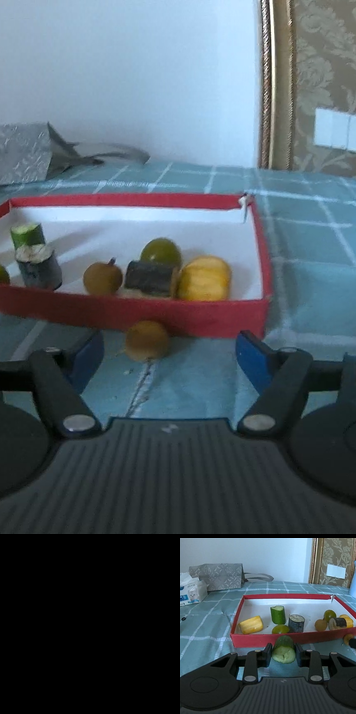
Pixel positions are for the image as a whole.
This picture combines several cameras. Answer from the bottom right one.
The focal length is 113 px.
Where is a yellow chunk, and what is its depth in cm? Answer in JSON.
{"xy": [251, 624], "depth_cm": 22.2}
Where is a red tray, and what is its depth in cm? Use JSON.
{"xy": [254, 641], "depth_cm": 18.7}
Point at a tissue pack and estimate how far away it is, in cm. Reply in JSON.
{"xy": [189, 593], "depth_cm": 30.9}
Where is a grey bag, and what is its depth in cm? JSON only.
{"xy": [218, 575], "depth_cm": 43.1}
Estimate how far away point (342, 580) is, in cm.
76.4
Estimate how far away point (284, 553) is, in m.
0.69
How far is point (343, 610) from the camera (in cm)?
33.2
